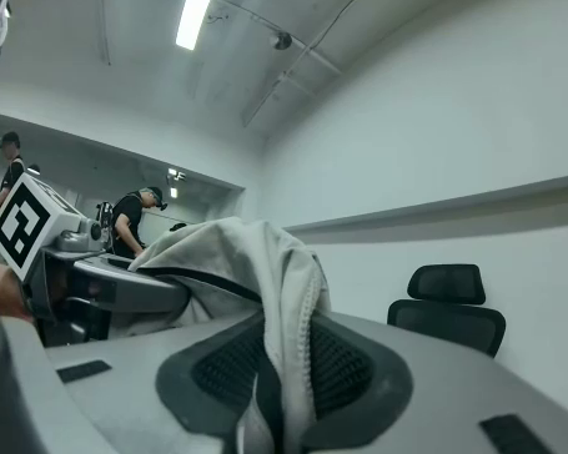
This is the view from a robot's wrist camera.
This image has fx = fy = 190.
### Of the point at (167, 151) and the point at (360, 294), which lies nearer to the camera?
the point at (360, 294)

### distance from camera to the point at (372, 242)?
approx. 114.2 centimeters

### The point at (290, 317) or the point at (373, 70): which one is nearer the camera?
the point at (290, 317)

